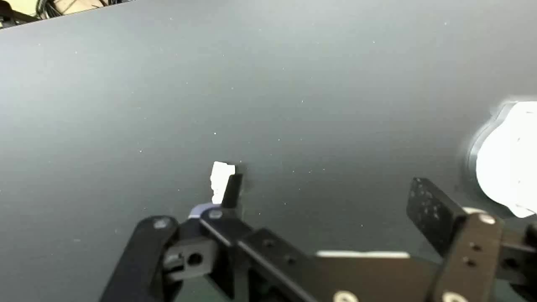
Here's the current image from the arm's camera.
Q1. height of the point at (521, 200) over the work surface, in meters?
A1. about 0.042 m

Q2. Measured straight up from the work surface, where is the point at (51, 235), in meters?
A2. about 0.000 m

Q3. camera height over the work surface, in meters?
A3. about 0.485 m

